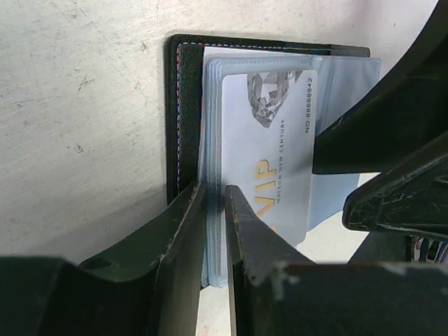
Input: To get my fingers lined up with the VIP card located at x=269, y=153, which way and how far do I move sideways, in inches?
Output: Right by 0.9 in.
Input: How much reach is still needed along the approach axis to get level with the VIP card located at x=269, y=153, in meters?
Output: About 0.020 m.
